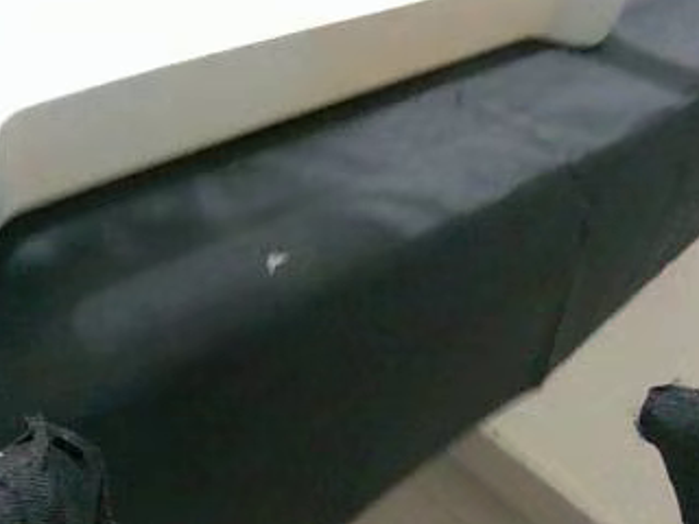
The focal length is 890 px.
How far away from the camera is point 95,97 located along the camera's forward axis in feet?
0.80

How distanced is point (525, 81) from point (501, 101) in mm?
28

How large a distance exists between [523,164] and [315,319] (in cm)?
12.0

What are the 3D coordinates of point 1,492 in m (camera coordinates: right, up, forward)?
(-0.031, -0.021, 0.078)

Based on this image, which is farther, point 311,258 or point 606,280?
point 606,280

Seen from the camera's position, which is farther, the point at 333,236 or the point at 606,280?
the point at 606,280

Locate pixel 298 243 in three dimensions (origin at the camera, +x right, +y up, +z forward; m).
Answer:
(-0.016, 0.005, 0.265)

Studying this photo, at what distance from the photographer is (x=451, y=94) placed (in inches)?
14.42

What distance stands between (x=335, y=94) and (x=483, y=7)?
9.3 centimetres

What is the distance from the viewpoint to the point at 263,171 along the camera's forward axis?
0.29m

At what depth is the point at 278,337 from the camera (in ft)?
0.80

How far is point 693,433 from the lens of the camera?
9.6 cm

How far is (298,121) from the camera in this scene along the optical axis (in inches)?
12.62

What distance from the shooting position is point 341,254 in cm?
26.7

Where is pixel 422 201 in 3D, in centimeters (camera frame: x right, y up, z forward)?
(2.3, 1.9, 29.8)

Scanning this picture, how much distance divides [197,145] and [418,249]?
0.251 ft

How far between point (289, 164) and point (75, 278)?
0.09 meters

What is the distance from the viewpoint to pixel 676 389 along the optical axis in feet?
0.34

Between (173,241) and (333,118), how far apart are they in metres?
0.10

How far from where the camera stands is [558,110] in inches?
14.93
